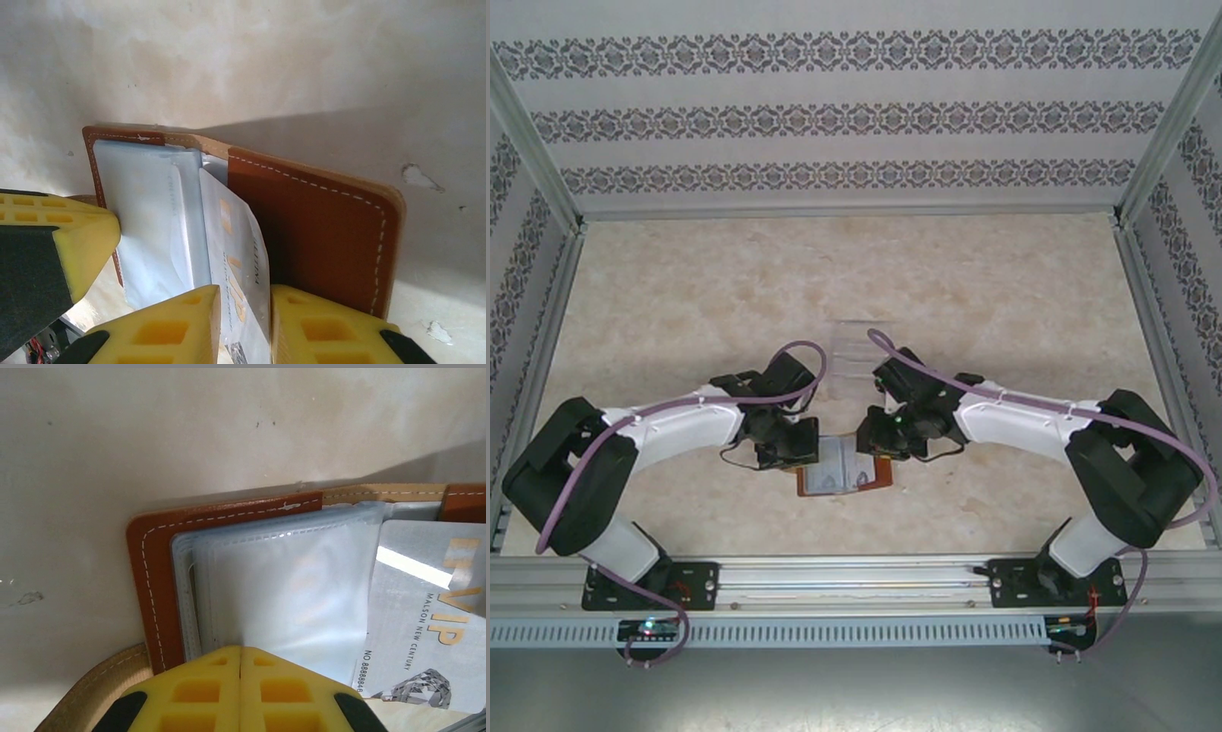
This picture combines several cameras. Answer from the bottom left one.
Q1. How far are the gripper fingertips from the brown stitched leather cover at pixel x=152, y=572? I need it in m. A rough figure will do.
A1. 0.04 metres

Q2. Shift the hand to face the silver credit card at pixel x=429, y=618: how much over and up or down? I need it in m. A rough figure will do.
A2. 0.07 metres right / 0.00 metres up

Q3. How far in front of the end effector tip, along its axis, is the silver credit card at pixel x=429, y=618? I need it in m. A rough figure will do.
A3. 0.02 metres

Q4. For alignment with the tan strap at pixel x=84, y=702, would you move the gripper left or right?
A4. Left

